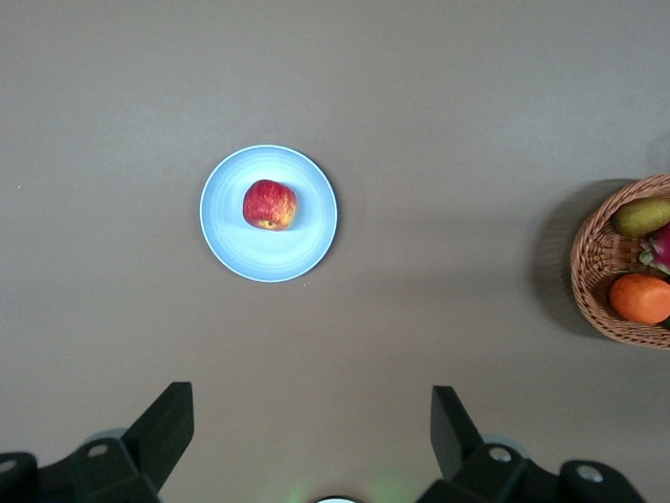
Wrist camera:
How far in the gripper's pointing direction does the apple @ (270, 201) lie beyond the fingertips?
a. 37.0 cm
b. 22.9 cm
c. 60.0 cm
d. 14.1 cm
Answer: a
How much should the hand move in the plane normal to the approach direction to point right at the apple @ (270, 201)?
a. left 7.8 cm, then down 10.0 cm
b. right 7.8 cm, then down 10.0 cm
c. right 7.8 cm, then up 10.0 cm
d. left 7.8 cm, then up 10.0 cm
Answer: d
